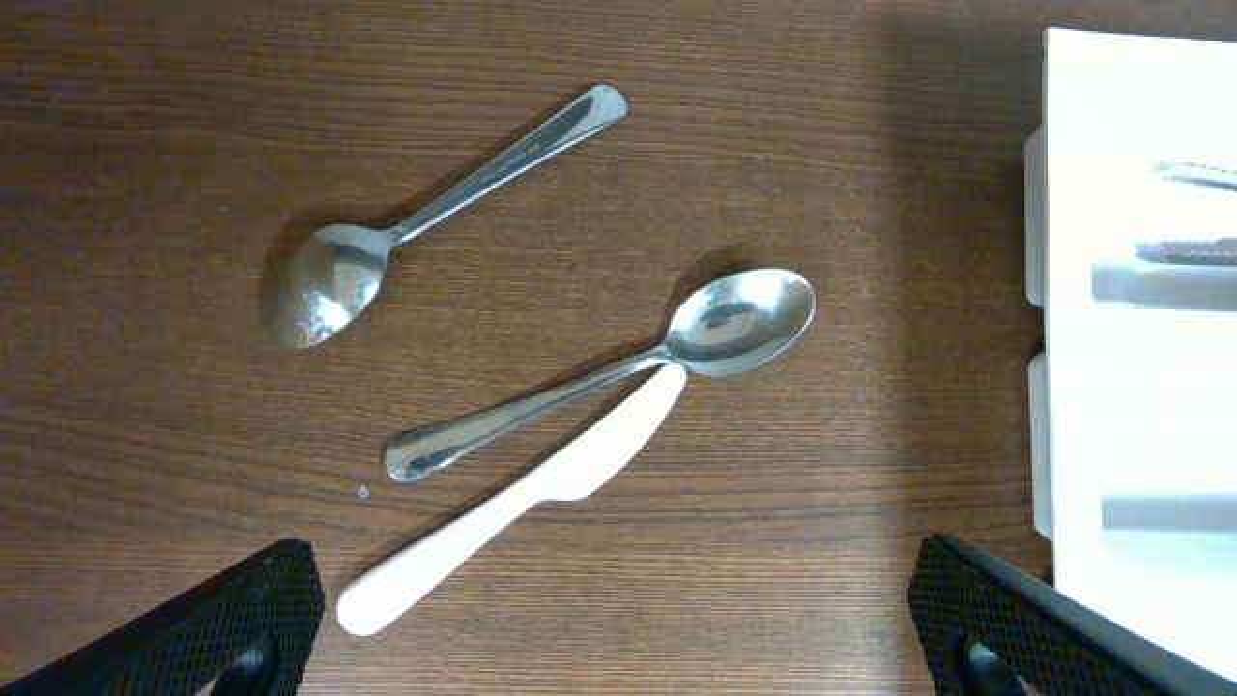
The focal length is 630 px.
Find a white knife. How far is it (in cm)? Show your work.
Pixel: (393, 586)
Edges: (342, 626), (679, 394)
Apparent size = √((679 - 342)² + (626 - 394)²) = 409 px
True size ≈ 17.0 cm
Depth = focal length × true size / apparent size = 630 × 17.0 / 409 = 26.2 cm
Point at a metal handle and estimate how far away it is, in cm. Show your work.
Pixel: (594, 113)
Edges: (390, 233), (621, 94)
Apparent size = √((621 - 390)² + (233 - 94)²) = 270 px
True size ≈ 12.2 cm
Depth = focal length × true size / apparent size = 630 × 12.2 / 270 = 28.5 cm
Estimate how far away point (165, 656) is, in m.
0.06
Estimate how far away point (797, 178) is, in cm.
29.1
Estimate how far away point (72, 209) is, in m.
0.27
